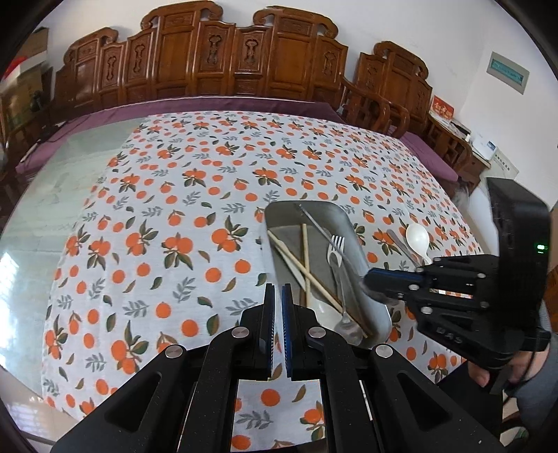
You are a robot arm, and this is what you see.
> What's the camera's distance to point (373,274)?
Roughly 17.6 cm.
> What is the depth value of point (116,302)?
Roughly 21.0 cm.
> Now find how far point (116,302) is from point (196,288).
Roughly 11.8 cm.
> please estimate depth for point (185,345)
Roughly 20.5 cm.
> Please report the distance between the lens and point (265,232).
Roughly 26.4 cm.
> Say the depth of point (150,235).
Roughly 28.3 cm.
> how about point (196,288), is it farther than 10 cm from the camera
Yes or no?
Yes.
> Work out how far point (410,182) is from the camera's viewpoint.
Roughly 52.8 cm.
